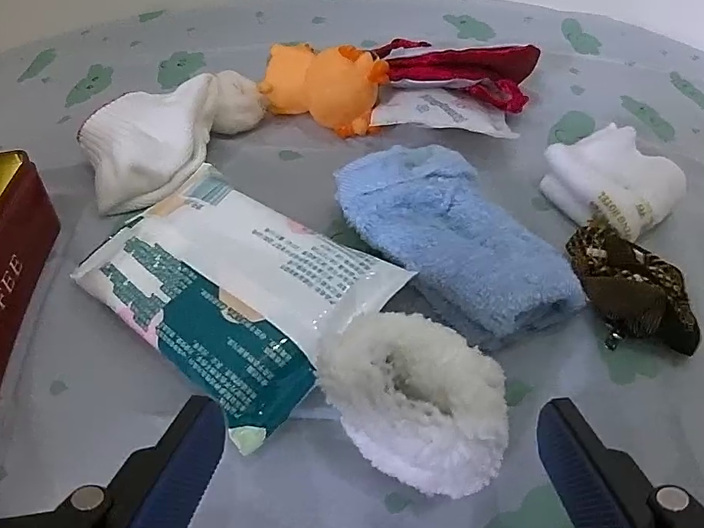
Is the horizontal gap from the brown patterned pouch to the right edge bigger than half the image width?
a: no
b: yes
a
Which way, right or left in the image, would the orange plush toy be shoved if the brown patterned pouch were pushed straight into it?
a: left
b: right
a
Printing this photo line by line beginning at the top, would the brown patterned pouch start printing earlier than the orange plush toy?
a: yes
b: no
b
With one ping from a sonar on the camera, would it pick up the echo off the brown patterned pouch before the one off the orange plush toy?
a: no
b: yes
b
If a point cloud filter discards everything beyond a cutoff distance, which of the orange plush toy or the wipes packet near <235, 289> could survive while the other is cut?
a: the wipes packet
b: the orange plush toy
a
